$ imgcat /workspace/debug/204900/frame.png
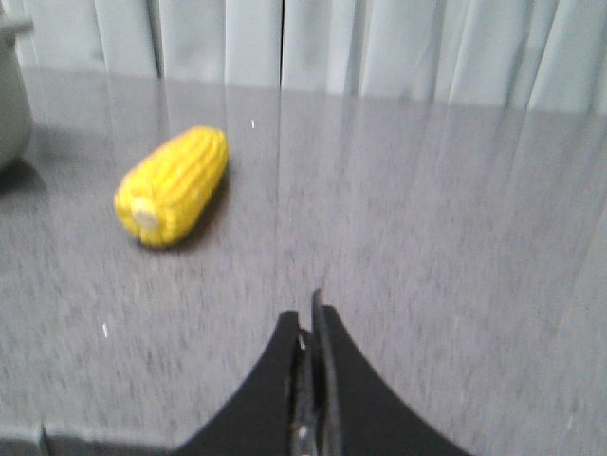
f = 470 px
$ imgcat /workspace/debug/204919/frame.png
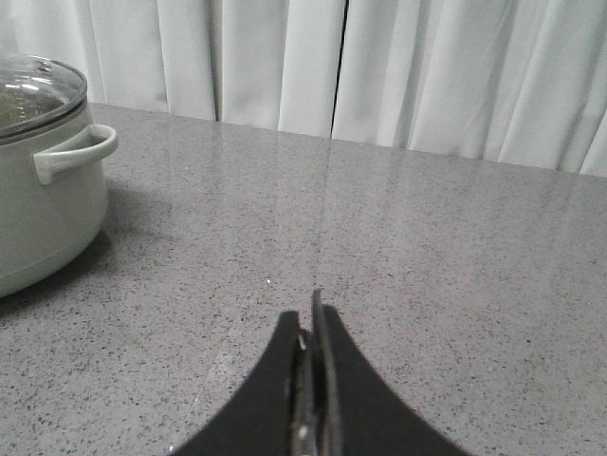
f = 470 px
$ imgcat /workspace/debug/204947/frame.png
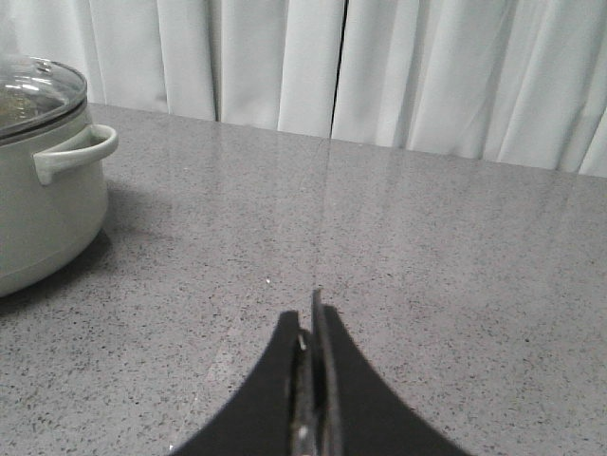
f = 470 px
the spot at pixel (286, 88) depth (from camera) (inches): 29.6
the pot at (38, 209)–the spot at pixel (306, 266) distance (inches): 9.1
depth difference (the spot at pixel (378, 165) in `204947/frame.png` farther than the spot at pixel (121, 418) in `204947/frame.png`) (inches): 15.5
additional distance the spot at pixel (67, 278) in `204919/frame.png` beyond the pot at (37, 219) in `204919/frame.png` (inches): 2.2
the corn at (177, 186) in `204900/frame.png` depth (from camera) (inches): 11.9
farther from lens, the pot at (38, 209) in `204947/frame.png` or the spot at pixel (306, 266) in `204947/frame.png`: spot at pixel (306, 266) in `204947/frame.png`
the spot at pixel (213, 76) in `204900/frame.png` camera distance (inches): 30.0
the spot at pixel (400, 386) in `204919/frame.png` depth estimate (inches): 13.2
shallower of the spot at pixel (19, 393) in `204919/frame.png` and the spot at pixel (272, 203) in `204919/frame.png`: spot at pixel (19, 393) in `204919/frame.png`
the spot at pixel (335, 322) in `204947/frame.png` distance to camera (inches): 4.1
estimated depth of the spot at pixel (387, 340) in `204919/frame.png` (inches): 14.7
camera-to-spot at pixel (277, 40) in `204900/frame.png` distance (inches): 28.3
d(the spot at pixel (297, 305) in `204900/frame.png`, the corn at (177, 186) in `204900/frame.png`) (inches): 4.4
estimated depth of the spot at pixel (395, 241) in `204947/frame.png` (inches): 20.0
